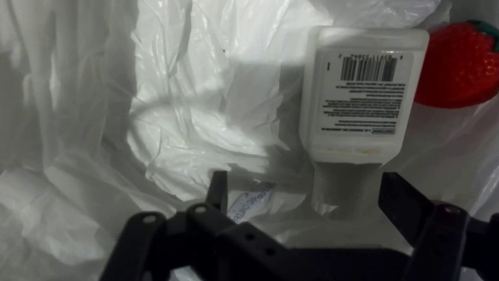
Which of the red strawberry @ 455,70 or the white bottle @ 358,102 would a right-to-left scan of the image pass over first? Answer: The red strawberry
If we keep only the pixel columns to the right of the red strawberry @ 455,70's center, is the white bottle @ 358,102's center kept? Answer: No
